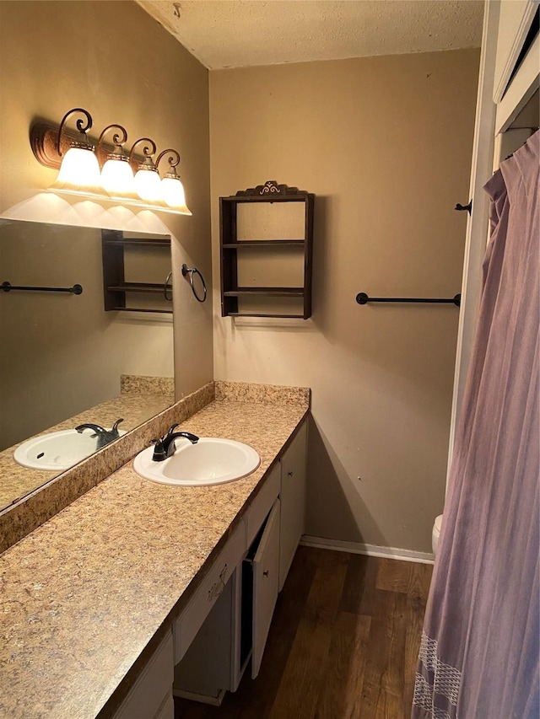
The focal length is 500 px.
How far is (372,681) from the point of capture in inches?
72.9

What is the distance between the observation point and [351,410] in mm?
2500

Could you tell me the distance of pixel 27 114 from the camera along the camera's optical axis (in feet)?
4.34

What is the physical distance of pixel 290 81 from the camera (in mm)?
2289

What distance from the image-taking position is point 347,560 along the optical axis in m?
2.57

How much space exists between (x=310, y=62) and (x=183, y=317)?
4.19ft

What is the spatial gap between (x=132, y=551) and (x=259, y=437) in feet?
2.86

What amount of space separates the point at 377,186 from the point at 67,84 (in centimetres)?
136

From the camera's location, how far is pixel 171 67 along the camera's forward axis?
204cm

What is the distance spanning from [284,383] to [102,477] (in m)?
1.13

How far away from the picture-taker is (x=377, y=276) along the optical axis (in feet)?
7.72

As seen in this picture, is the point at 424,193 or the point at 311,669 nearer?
the point at 311,669

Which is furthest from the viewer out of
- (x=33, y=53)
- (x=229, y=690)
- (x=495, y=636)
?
(x=229, y=690)

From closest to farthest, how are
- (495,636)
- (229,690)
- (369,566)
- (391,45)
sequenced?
1. (495,636)
2. (229,690)
3. (391,45)
4. (369,566)

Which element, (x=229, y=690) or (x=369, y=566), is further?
(x=369, y=566)

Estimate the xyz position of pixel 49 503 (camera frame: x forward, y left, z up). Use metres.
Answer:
(1.40, 0.62, -0.40)

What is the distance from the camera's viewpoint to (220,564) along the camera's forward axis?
1.37 m

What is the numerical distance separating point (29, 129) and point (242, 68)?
1.33 meters

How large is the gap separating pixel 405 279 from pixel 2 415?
175cm

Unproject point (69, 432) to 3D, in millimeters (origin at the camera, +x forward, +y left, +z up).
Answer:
(1528, 609, -223)

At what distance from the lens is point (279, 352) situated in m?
2.53

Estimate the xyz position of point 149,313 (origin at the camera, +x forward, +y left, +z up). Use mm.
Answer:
(1985, 475, 180)

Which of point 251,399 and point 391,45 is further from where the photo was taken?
point 251,399
